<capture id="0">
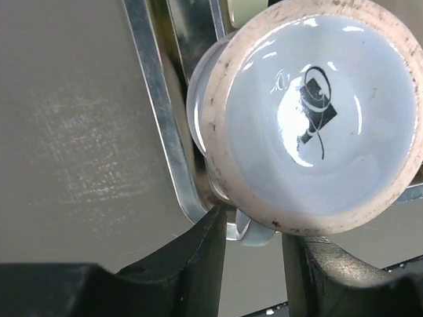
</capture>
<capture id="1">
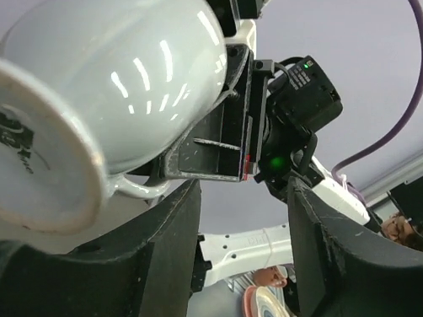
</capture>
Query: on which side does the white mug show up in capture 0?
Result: Right
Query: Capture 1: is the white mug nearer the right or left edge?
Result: Left
